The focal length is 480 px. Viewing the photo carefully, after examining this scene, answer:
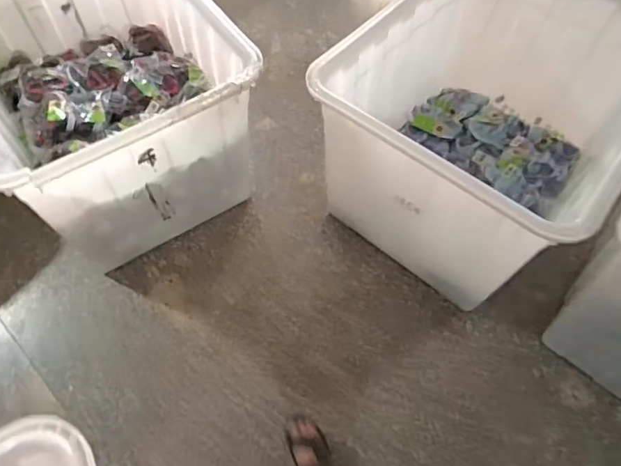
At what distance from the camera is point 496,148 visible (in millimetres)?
1756

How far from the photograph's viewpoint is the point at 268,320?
1.578 meters

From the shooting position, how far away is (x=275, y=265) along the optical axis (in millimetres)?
1682

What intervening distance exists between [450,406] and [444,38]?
50.36 inches

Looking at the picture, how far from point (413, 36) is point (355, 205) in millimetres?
558

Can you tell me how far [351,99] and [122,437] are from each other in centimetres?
117.8

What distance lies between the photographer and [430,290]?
1.648m

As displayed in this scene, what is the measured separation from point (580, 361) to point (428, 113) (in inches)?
38.30

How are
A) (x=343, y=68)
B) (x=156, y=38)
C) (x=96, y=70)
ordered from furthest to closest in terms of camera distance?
(x=156, y=38) > (x=96, y=70) > (x=343, y=68)

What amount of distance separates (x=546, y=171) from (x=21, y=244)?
186.4cm

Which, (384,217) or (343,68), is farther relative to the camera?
(384,217)

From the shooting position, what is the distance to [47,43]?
66.66 inches

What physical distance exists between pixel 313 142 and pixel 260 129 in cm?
22.6

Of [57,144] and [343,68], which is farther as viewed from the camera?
[57,144]

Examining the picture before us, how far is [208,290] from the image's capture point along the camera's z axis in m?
1.636

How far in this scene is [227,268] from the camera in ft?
5.491

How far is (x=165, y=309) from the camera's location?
1.557 metres

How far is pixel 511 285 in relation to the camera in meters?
1.631

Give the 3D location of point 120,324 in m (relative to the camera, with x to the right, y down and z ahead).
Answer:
(-0.616, 0.292, 1.567)

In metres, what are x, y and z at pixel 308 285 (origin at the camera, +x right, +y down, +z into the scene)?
(-0.011, 0.171, 1.652)

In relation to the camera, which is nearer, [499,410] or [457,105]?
[499,410]

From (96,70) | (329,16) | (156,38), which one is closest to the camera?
(96,70)

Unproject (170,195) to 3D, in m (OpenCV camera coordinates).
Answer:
(-0.436, -0.119, 1.474)
